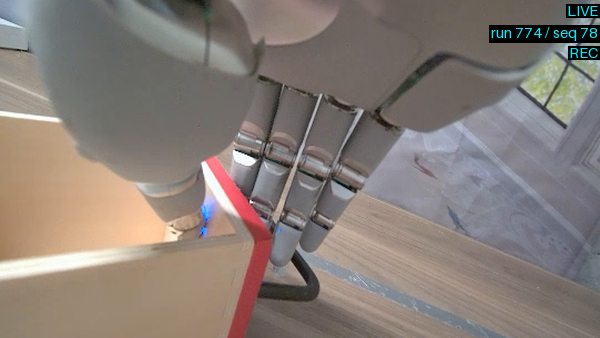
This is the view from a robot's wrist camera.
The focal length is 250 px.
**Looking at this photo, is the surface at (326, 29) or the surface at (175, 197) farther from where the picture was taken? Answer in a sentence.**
From the camera's viewpoint, the farther of the surface at (326, 29) and the surface at (175, 197) is the surface at (175, 197).

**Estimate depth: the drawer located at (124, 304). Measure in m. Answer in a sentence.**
In camera coordinates, the drawer located at (124, 304) has a depth of 0.073m.

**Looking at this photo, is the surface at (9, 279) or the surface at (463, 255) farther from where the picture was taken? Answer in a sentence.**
Comparing the surface at (9, 279) with the surface at (463, 255), the object at greater depth is the surface at (463, 255).

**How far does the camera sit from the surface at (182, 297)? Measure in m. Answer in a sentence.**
From the lens, the surface at (182, 297) is about 0.084m away.

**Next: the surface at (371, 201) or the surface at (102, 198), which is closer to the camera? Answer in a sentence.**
Out of the surface at (371, 201) and the surface at (102, 198), closest to the camera is the surface at (102, 198).

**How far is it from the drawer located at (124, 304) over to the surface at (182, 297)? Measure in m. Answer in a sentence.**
The distance separating the drawer located at (124, 304) and the surface at (182, 297) is roughly 0.017m.

